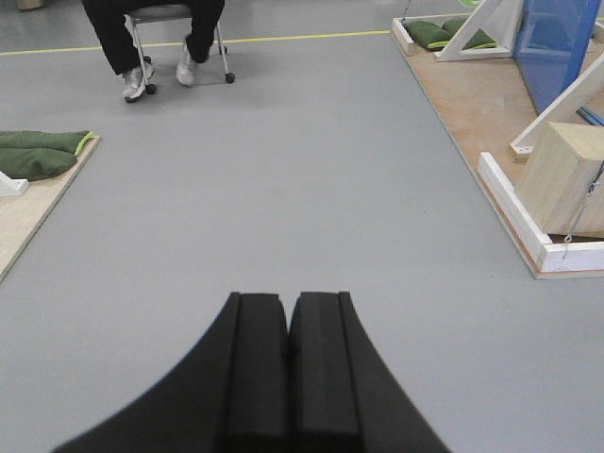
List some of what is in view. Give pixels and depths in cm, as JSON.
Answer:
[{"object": "blue door", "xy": [556, 48], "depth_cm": 187.6}]

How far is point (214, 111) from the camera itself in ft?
7.812

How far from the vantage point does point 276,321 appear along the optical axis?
4.83 inches

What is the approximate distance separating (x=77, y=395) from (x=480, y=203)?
1334 millimetres

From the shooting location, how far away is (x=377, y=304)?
1271 mm

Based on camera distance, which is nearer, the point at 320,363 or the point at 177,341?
the point at 320,363

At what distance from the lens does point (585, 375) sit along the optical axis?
3.485 feet

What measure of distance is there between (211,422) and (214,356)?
24mm

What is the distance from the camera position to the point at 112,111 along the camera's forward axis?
2.452 metres

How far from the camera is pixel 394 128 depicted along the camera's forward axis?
210.7cm

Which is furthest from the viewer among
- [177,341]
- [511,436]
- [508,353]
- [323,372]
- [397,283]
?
[397,283]

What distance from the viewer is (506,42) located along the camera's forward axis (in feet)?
8.837

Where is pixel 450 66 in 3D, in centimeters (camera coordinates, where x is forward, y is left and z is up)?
(262.4, -89.2, 78.2)

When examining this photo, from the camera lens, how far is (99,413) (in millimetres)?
1057

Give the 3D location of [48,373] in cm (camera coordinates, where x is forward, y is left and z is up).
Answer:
(115.9, 58.9, -40.6)

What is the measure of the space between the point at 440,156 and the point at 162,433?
192.6cm

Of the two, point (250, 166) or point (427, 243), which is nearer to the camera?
point (427, 243)

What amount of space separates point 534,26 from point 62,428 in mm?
2463
